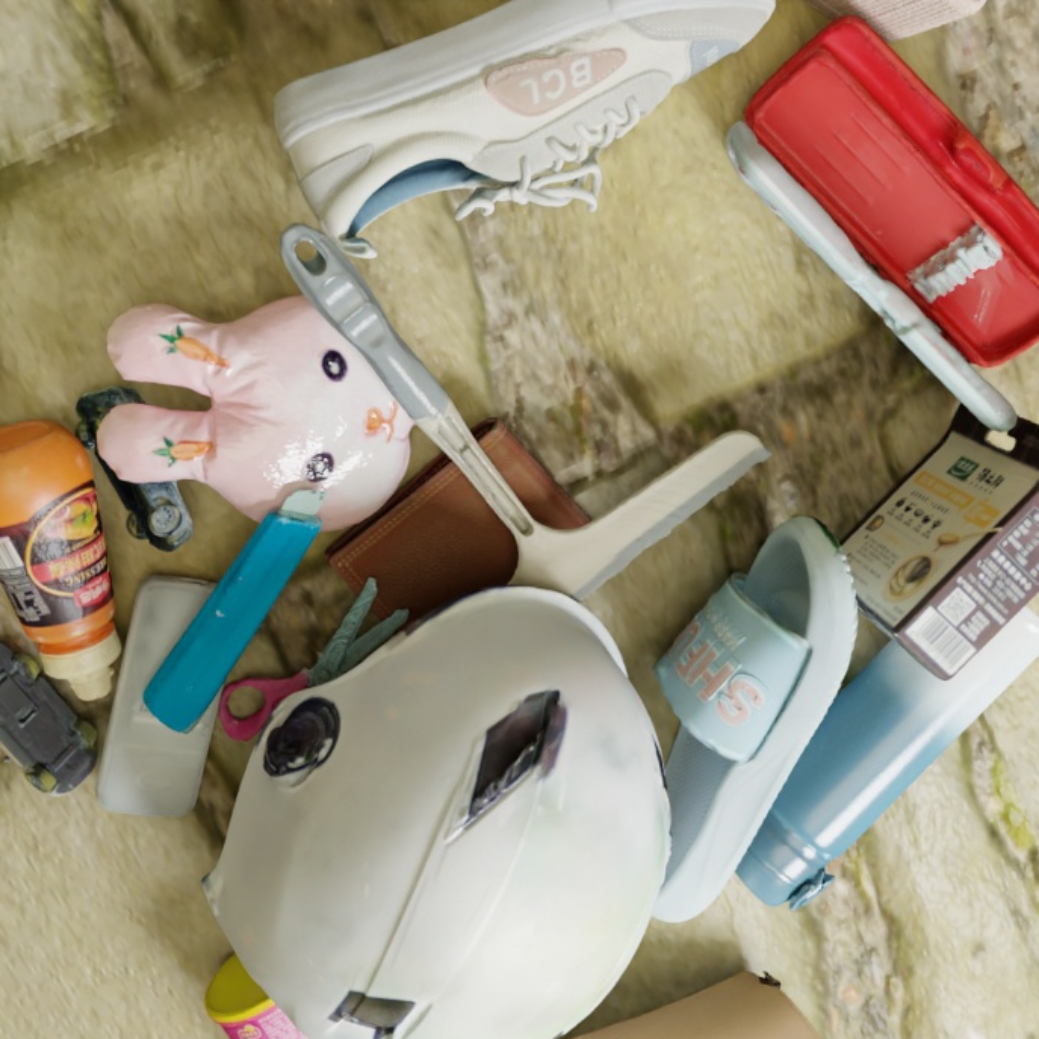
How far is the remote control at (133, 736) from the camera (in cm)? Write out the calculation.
Opposite edges: (192, 578), (140, 816)
Physical size across the view ≈ 13.1 cm
Size in pixels = √((192 − 140)² + (816 − 578)²) = 244 px
Focal length ≈ 1390 px
Depth = focal length × physical size ÷ size in pixels = 1390 × 13.1 ÷ 244 = 74.6 cm
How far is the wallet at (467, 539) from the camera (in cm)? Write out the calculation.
Opposite edges: (373, 613), (549, 470)
Physical size across the view ≈ 12.1 cm
Size in pixels = √((549 − 373)² + (613 − 470)²) = 227 px
Depth = focal length × physical size ÷ size in pixels = 1390 × 12.1 ÷ 227 = 74.1 cm
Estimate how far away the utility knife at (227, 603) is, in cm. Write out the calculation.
Opposite edges: (316, 489), (160, 722)
Physical size across the view ≈ 14.2 cm
Size in pixels = √((316 − 160)² + (722 − 489)²) = 280 px
Depth = focal length × physical size ÷ size in pixels = 1390 × 14.2 ÷ 280 = 70.5 cm
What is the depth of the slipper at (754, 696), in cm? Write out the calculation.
Opposite edges: (849, 566), (653, 912)
Physical size across the view ≈ 21.5 cm
Size in pixels = √((849 − 653)² + (912 − 566)²) = 398 px
Depth = focal length × physical size ÷ size in pixels = 1390 × 21.5 ÷ 398 = 75.1 cm
